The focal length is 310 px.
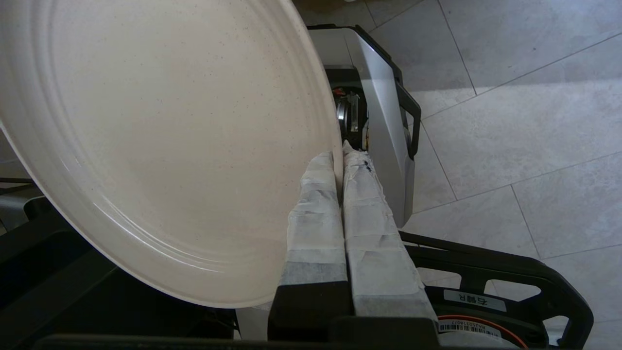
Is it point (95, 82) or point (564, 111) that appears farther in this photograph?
point (564, 111)

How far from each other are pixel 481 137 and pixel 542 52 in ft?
0.923

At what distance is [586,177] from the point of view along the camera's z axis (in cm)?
96.6

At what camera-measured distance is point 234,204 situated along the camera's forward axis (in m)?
0.185

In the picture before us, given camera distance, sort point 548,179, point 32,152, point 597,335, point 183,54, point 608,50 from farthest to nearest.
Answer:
point 597,335
point 548,179
point 608,50
point 32,152
point 183,54

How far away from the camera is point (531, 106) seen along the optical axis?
0.930m

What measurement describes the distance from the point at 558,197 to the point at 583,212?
0.304 ft

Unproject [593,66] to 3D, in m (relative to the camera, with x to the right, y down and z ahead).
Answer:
(0.761, -0.300, 0.841)

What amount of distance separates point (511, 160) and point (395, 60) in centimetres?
50.1

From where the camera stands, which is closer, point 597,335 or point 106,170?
point 106,170

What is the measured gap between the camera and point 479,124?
999 millimetres

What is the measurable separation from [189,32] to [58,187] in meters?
0.130

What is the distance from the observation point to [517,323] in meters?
0.196

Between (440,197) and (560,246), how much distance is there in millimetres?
440

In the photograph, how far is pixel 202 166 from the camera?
0.597 ft

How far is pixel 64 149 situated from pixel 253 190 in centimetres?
12.1

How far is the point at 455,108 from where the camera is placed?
1.001 metres

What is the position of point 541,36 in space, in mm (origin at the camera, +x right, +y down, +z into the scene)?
(626, -384, 849)

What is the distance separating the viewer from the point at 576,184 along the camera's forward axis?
985 mm

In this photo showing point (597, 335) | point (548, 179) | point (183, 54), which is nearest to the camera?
point (183, 54)

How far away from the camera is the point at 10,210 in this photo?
13.86 inches

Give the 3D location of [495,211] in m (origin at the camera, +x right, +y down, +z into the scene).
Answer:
(0.653, 0.125, 1.113)

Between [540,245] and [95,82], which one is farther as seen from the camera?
[540,245]
